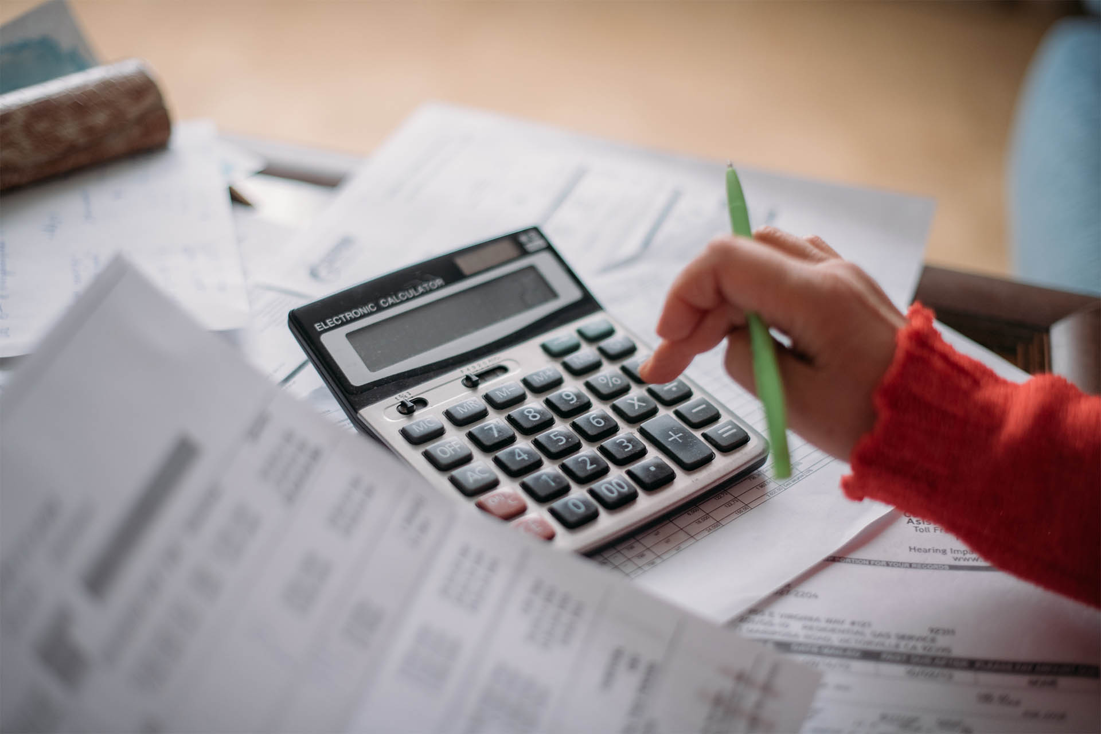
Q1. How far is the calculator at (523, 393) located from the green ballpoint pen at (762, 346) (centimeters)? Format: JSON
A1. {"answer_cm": 11.3}

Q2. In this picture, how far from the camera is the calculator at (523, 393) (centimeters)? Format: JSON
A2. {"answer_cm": 51.6}

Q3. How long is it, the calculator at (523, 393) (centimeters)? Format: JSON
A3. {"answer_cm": 18.7}

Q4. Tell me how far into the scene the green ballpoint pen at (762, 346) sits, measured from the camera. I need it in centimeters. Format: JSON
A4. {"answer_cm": 44.6}

